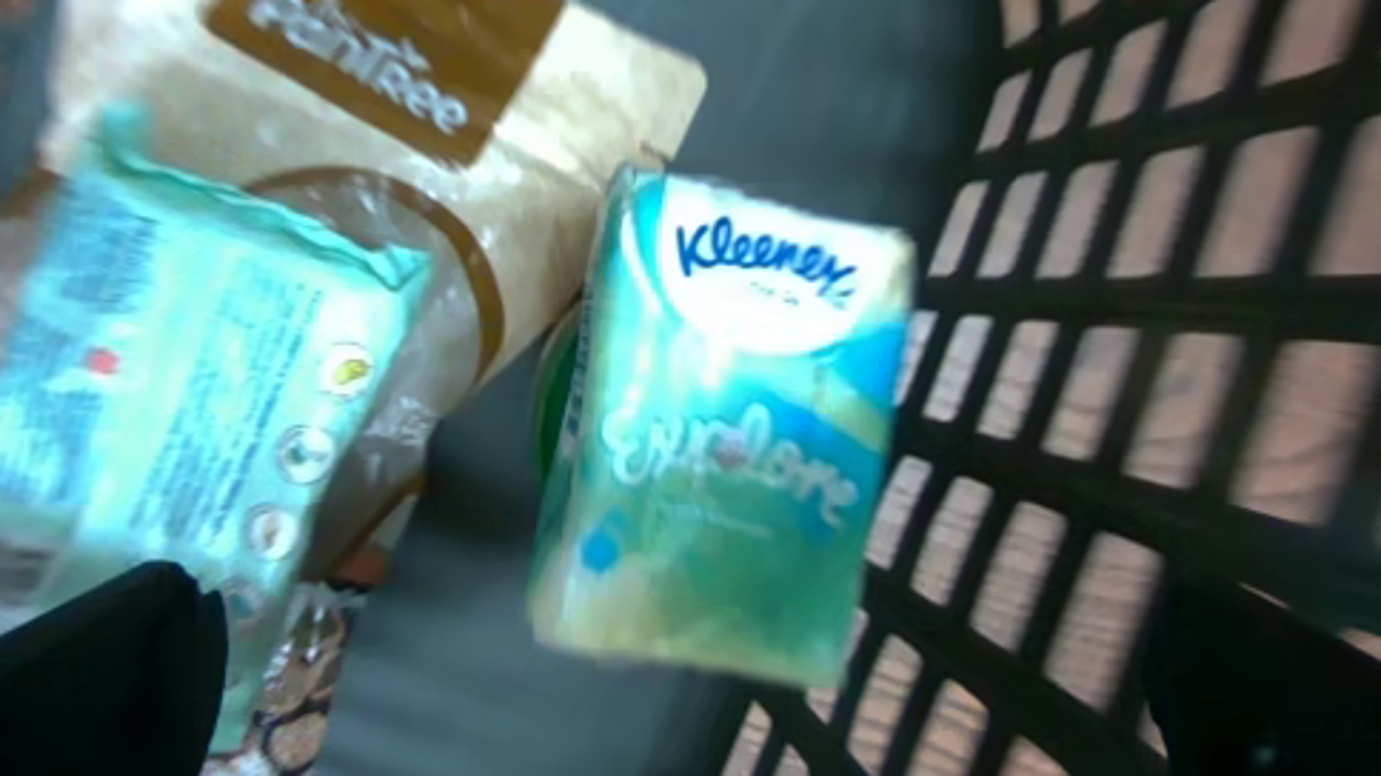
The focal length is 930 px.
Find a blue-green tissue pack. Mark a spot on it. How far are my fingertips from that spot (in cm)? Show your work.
Where the fingertips would meet: at (644, 618), depth: about 9.5 cm
Blue-green tissue pack: at (717, 475), depth: about 14.6 cm
Ahead = object depth - fingertip depth = 14.6 - 9.5 = 5.1 cm
Right of the fingertips: about 1.1 cm
Down from the fingertips: about -0.5 cm
Distance = sqrt(ahead^2 + right^2 + down^2) = sqrt(5.1^2 + 1.1^2 + (-0.5)^2) = 5.2 cm
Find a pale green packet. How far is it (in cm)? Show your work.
Pixel: (209, 326)
Opposite edges: (0, 368), (318, 504)
Size in the image = sqrt((318 - 0)^2 + (504 - 368)^2) = 346 px
Real size: about 6.7 cm
Distance from the camera = focal length * real size / size in the image = 930 * 6.7 / 346 = 18.0 cm
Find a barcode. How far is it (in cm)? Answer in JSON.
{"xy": [7, 577], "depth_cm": 19.0}
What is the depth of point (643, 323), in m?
0.146
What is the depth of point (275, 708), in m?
0.224
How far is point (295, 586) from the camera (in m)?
0.200
